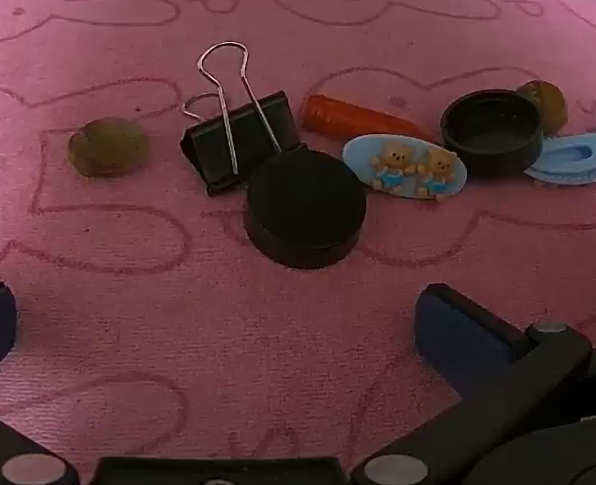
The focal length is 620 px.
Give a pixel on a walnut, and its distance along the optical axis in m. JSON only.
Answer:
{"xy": [107, 146], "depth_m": 0.170}

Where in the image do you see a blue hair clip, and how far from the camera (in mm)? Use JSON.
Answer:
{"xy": [576, 159], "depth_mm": 191}

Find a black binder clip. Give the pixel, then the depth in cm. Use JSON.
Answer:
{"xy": [244, 138], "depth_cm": 17.9}

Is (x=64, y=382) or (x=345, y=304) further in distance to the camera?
(x=345, y=304)

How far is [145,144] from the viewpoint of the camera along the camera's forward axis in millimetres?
178

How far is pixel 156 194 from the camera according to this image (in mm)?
179

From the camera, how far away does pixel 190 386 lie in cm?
14.9

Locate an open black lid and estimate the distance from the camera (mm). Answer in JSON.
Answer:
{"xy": [492, 132], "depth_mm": 193}

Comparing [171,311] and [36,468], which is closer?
[36,468]

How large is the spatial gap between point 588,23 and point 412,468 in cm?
25.9

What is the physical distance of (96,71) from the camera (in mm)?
205

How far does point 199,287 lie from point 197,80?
8.1 cm

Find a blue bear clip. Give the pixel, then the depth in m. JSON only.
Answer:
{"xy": [405, 167], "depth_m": 0.180}

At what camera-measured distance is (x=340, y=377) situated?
155mm

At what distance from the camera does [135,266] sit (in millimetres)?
165

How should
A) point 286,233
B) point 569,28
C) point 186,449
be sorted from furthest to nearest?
1. point 569,28
2. point 286,233
3. point 186,449

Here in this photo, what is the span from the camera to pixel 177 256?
6.63 inches

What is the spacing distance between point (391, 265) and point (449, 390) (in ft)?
0.13

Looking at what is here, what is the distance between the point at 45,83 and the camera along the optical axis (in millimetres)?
199

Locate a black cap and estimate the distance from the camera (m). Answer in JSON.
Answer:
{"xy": [306, 208], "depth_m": 0.169}

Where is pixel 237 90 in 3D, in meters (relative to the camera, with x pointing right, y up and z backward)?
(-0.020, 0.052, -0.207)

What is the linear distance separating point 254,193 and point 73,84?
84 mm

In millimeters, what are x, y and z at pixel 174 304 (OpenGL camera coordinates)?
(-32, -17, -161)
